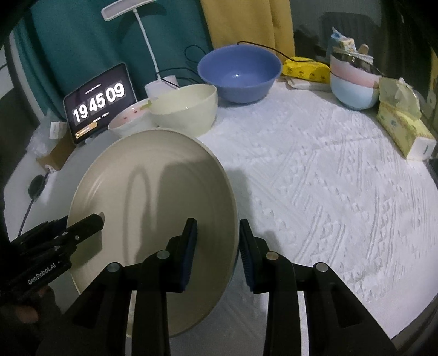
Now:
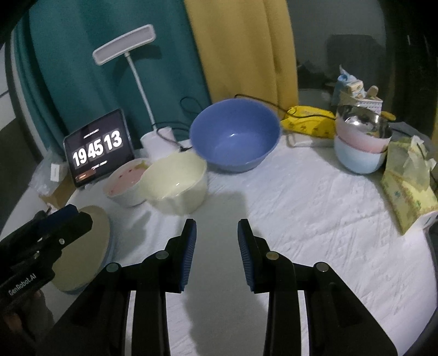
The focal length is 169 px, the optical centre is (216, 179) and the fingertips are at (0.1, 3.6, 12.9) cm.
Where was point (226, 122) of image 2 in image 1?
[230, 63]
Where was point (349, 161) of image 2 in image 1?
[345, 95]
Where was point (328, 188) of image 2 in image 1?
[329, 116]
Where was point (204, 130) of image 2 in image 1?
[210, 68]
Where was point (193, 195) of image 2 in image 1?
[203, 112]
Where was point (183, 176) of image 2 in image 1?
[192, 98]
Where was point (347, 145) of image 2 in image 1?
[342, 79]
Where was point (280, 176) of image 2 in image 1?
[283, 106]
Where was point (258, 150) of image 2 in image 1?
[262, 80]
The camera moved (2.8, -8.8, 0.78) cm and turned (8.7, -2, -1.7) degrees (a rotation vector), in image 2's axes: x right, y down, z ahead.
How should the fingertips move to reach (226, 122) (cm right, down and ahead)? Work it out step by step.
Match in image 1: (230, 63)
Lens distortion: too large to triangulate
Estimated depth ≈ 33.9 cm
Right of the camera ≈ 2.1 cm
Down from the camera ≈ -11.7 cm
Offset = (right, down, depth) − fingertips = (2.1, -11.7, 33.9) − (0.1, 3.6, 12.9) = (2.0, -15.3, 21.0) cm
Between the fingers? no
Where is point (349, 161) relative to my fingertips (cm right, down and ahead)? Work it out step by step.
Match in image 1: (345, 95)
Lens distortion: too large to triangulate
Estimated depth ≈ 22.4 cm
Right of the camera ≈ 23.0 cm
Down from the camera ≈ -3.1 cm
Offset = (right, down, depth) − fingertips = (23.0, -3.1, 22.4) − (0.1, 3.6, 12.9) = (22.9, -6.7, 9.5) cm
Between the fingers? no
